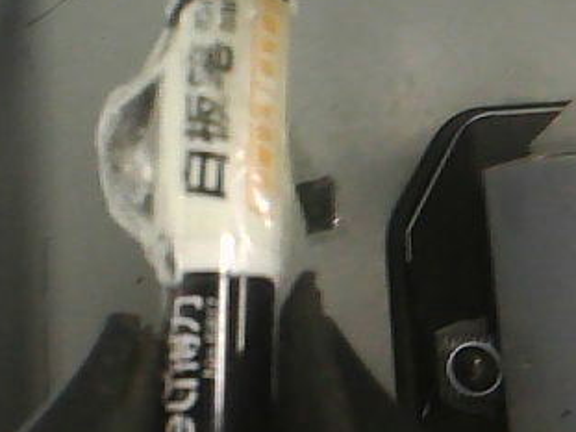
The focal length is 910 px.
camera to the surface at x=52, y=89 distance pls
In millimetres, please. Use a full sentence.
The surface at x=52, y=89 lies at roughly 1100 millimetres from the camera.
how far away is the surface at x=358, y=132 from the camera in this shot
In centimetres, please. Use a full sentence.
Looking through the camera, the surface at x=358, y=132 is about 107.6 centimetres away.
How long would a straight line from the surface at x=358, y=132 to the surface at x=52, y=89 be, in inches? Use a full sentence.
From the surface at x=358, y=132 to the surface at x=52, y=89 it is 14.9 inches.
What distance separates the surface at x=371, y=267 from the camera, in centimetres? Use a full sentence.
From where the picture was taken, the surface at x=371, y=267 is about 105.9 centimetres away.
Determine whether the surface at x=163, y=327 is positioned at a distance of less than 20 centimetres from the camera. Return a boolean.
True
